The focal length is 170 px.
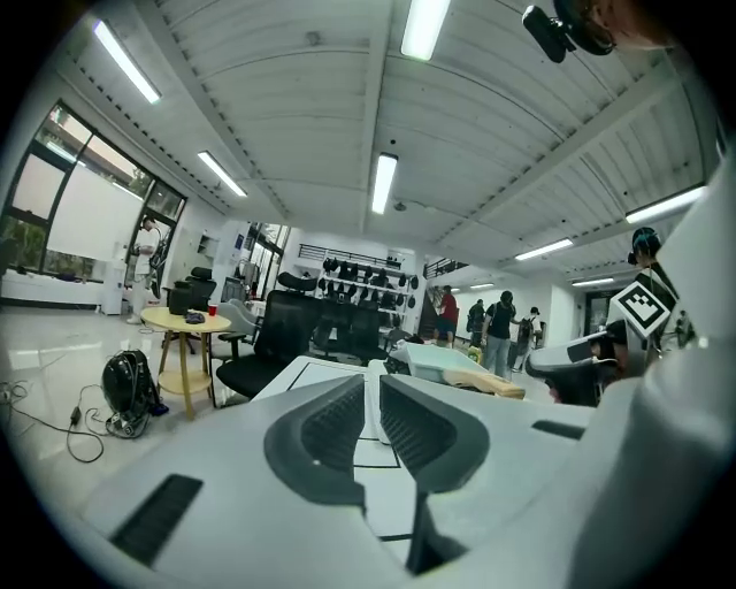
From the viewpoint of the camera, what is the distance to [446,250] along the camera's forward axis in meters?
3.96

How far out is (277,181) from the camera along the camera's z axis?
2.49 m

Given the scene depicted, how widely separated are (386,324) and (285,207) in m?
3.33

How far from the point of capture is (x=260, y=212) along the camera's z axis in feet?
11.34

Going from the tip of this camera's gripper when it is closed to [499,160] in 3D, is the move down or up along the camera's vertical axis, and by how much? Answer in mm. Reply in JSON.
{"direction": "up", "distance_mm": 1549}

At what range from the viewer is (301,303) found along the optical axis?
134.5 cm

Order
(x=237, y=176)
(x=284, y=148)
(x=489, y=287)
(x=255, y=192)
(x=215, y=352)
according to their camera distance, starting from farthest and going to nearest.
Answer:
(x=489, y=287), (x=255, y=192), (x=237, y=176), (x=284, y=148), (x=215, y=352)

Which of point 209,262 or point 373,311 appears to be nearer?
point 373,311

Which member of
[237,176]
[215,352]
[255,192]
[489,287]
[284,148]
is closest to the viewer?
[215,352]

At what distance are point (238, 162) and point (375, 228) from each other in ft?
9.74

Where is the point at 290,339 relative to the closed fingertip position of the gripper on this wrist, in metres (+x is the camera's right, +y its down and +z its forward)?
(-0.614, 0.308, 1.132)

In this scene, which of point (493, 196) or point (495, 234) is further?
point (495, 234)

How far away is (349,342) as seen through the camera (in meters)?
2.20

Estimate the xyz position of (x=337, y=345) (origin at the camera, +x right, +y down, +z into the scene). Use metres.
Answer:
(-0.416, 0.688, 2.183)

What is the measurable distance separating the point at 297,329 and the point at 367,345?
1301mm

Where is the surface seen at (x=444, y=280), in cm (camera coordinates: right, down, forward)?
(213.0, -36.3, 471.3)

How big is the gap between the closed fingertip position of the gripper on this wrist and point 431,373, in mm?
228

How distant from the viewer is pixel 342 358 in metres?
2.42

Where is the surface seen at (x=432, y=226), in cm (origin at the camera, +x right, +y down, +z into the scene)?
(129.0, -136.3, 329.9)

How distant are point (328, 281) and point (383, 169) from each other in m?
2.10

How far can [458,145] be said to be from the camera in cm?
142.0

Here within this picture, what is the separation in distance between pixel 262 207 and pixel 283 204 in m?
0.50

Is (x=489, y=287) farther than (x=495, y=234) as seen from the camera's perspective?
Yes

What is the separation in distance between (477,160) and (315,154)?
79.55 inches

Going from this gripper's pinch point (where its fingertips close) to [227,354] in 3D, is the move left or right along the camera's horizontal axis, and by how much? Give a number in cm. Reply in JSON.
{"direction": "left", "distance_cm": 108.1}

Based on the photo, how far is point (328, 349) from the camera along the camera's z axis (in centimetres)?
217.5

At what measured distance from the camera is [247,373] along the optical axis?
901 millimetres
